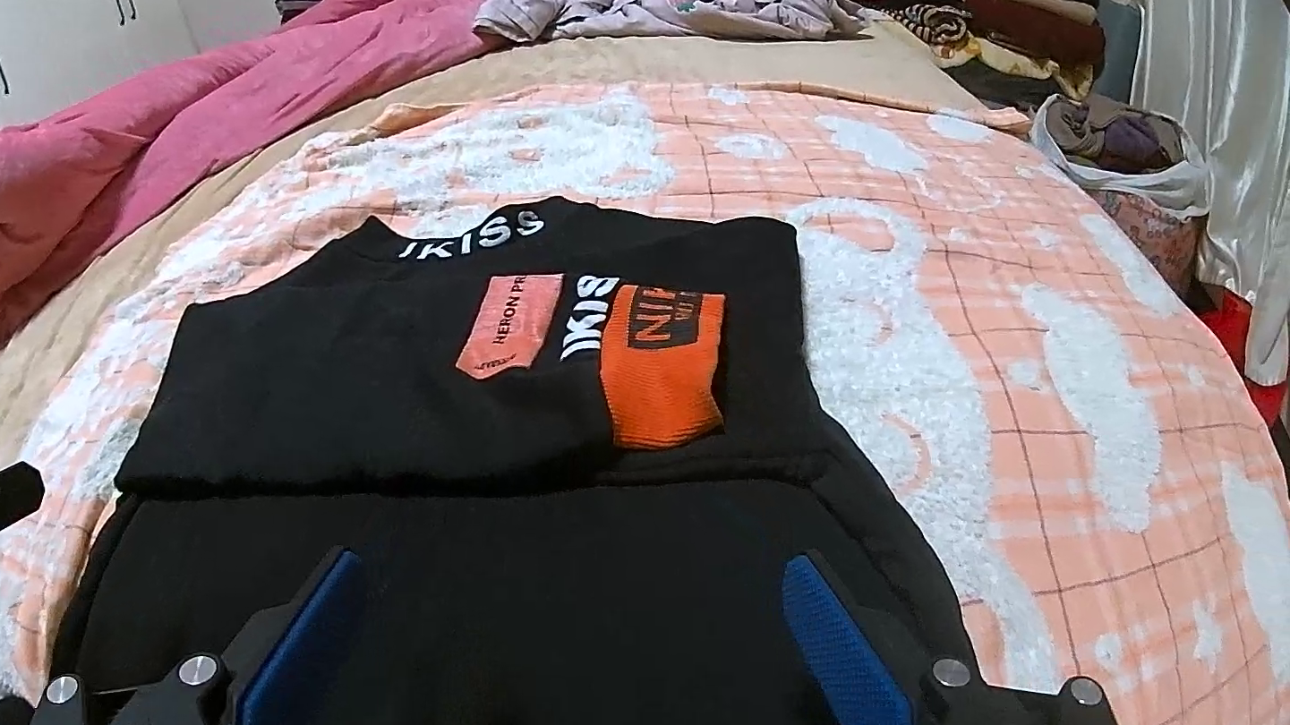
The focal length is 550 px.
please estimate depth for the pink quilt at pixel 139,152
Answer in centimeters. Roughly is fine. About 65 centimeters.
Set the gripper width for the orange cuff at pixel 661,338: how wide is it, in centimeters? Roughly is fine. Approximately 5 centimeters.
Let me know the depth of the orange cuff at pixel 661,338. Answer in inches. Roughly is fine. 9 inches from the camera.
